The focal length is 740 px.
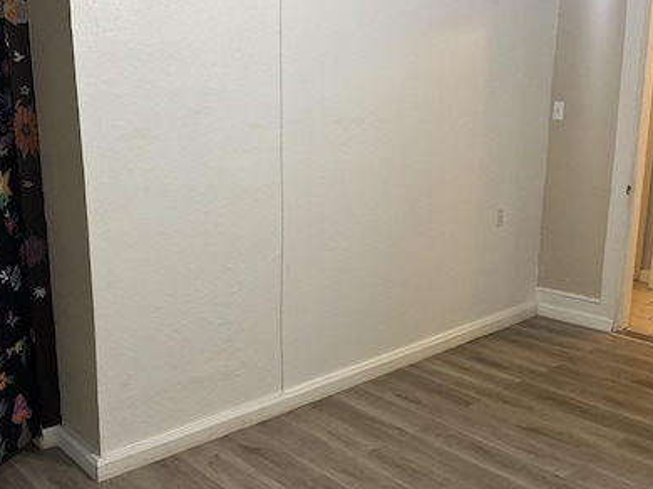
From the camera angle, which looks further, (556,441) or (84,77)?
(556,441)

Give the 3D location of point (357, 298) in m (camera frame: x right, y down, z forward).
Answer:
(0.15, 0.27, 3.70)

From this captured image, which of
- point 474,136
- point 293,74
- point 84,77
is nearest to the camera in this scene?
point 84,77

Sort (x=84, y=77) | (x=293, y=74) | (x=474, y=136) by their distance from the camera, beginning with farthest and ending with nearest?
(x=474, y=136) → (x=293, y=74) → (x=84, y=77)

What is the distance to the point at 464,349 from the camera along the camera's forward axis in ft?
14.1

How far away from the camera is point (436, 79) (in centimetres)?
386

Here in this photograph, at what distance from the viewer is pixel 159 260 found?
2876mm

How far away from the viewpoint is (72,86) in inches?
101

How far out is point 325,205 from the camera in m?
3.44

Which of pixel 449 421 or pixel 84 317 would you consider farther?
pixel 449 421

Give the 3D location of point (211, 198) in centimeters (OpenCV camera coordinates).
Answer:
(-46, -19, 299)

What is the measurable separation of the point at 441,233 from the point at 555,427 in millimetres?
1221

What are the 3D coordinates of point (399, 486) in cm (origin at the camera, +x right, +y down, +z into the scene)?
(28, 93, 286)

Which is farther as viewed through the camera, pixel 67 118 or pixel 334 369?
pixel 334 369

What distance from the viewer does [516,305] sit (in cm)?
475

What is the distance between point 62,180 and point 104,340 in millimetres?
620

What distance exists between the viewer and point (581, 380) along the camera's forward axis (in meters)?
3.86

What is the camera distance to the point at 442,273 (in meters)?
4.16

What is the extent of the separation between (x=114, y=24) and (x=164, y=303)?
1068 mm

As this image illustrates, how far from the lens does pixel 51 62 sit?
2.67 metres

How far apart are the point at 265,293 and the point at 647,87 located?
2634 mm

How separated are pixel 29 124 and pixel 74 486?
1384mm

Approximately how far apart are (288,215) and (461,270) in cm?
140
